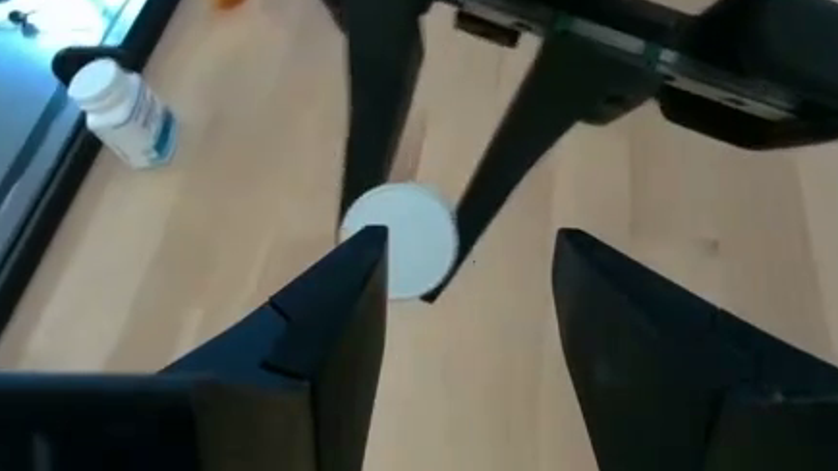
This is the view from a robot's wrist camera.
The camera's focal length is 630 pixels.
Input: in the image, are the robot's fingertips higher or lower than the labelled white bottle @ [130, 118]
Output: In the image, the robot's fingertips appear lower than the labelled white bottle @ [130, 118].
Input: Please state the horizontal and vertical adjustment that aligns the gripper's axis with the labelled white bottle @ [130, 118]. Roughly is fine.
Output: It's 23 centimeters left and 8 centimeters down.
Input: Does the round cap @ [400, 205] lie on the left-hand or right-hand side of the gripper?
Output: Left for the round cap @ [400, 205].
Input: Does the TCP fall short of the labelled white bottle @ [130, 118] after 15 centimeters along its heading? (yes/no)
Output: yes
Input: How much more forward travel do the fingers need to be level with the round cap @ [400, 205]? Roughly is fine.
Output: About 4 centimeters, forward only.
